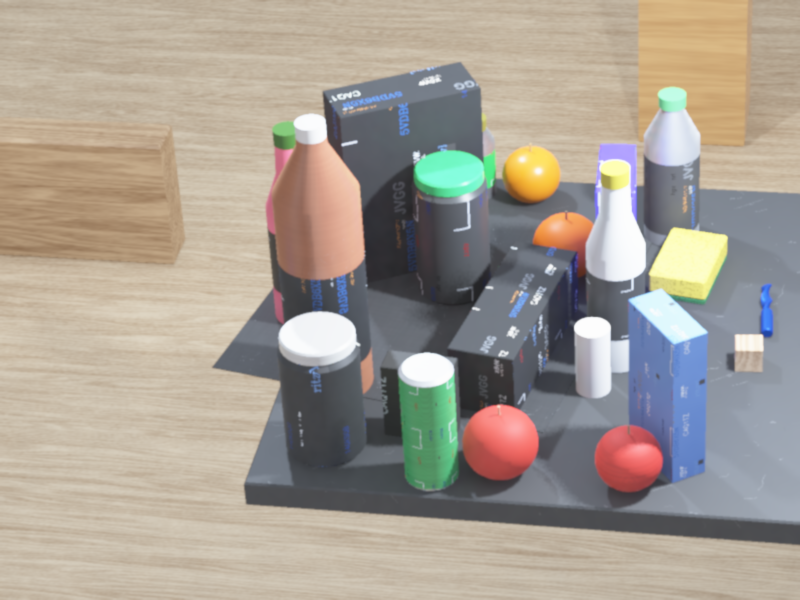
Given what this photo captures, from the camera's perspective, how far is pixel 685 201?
2808 mm

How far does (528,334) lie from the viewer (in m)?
2.586

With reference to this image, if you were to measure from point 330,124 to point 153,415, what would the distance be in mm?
1183

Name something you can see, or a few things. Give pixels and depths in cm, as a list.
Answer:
- jar (451,227): 270.3 cm
- box (515,326): 259.7 cm

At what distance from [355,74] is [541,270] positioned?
2.031 m

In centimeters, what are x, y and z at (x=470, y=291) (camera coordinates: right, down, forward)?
(7.6, -0.9, 275.4)

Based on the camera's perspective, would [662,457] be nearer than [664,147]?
Yes

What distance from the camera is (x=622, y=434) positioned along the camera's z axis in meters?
2.462

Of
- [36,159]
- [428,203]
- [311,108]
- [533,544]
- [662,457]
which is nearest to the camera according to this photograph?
[662,457]

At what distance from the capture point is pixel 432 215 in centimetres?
270.0

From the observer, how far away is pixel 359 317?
259.0 centimetres

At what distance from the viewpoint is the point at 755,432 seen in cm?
255.3

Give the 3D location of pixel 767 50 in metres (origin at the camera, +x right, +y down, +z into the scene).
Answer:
(0.672, -0.456, 4.653)

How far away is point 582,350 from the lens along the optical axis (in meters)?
2.586

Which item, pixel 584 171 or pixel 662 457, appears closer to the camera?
pixel 662 457

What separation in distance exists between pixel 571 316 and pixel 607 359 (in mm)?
142

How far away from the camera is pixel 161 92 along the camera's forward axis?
4644 mm

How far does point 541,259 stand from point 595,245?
13.0 centimetres
